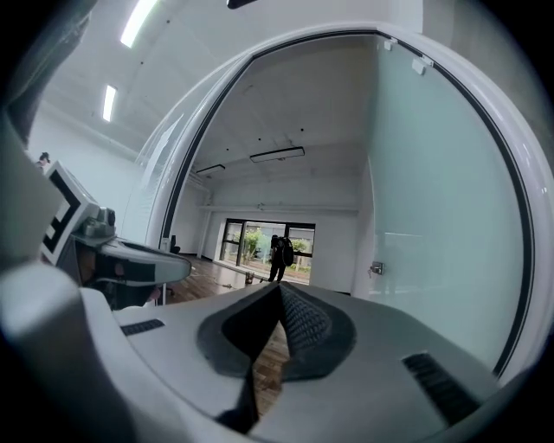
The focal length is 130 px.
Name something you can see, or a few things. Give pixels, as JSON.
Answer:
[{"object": "door", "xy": [441, 217]}]

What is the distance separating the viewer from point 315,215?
11.680ft

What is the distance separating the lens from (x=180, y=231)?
447.4cm

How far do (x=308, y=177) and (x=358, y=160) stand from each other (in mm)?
1446

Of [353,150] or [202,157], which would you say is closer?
[353,150]

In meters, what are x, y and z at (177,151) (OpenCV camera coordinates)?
(-0.343, -0.233, 0.353)

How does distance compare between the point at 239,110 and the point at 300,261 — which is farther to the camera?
the point at 300,261

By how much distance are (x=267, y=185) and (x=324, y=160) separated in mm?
1967

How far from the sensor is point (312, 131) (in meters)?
2.368

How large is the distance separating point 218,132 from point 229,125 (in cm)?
45.2

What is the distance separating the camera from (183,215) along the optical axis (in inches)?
179.85

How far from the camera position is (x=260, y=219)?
440.7 centimetres

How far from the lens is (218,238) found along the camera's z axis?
4.951 metres

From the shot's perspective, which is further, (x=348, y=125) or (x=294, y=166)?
(x=294, y=166)

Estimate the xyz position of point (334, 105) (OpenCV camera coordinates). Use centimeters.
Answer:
(96.1, -192.9, 169.3)

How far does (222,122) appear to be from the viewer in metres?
2.391

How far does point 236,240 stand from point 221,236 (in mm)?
778

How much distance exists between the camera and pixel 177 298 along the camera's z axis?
1598mm
